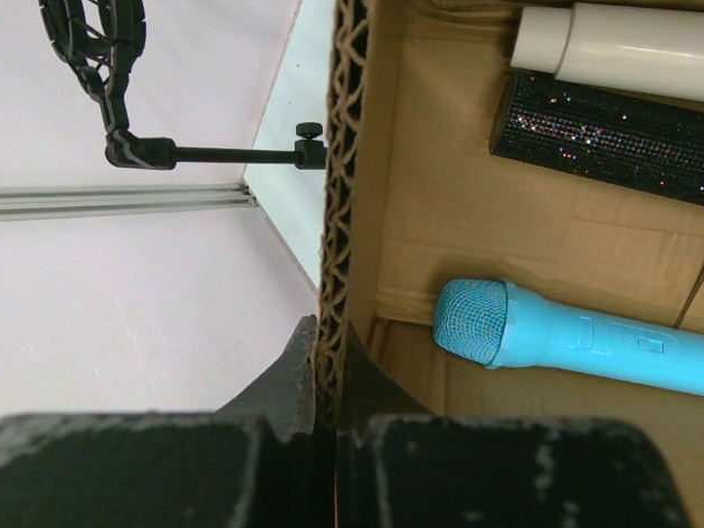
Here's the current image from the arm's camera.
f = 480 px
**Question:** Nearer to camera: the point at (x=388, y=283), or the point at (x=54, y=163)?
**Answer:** the point at (x=388, y=283)

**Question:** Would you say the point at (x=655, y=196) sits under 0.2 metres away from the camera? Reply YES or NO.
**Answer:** NO

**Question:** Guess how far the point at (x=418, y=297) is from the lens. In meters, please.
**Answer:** 0.275 metres

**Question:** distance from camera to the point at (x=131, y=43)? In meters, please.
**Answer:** 0.264 metres

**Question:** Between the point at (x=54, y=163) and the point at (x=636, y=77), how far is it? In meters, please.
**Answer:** 0.645 metres

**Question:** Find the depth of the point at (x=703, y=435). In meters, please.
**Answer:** 0.260 metres

